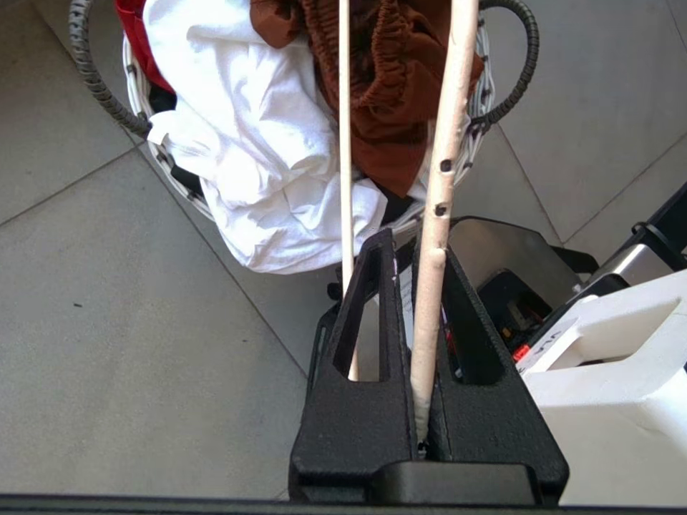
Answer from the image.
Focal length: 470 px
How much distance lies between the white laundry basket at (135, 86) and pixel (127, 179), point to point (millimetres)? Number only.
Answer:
335
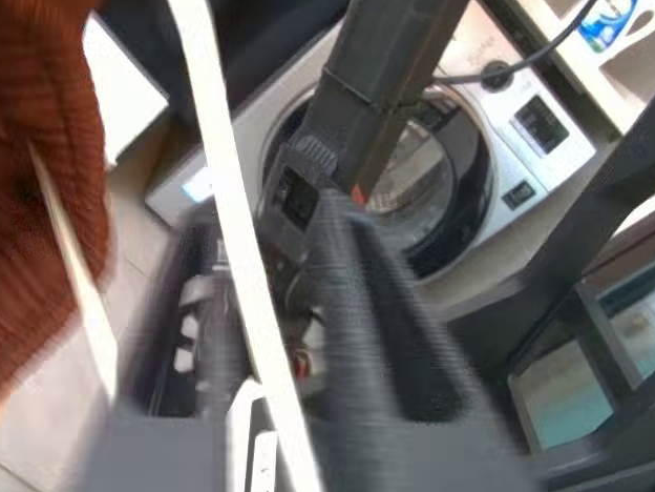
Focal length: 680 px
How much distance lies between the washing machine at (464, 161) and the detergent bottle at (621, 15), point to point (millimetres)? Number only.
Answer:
499
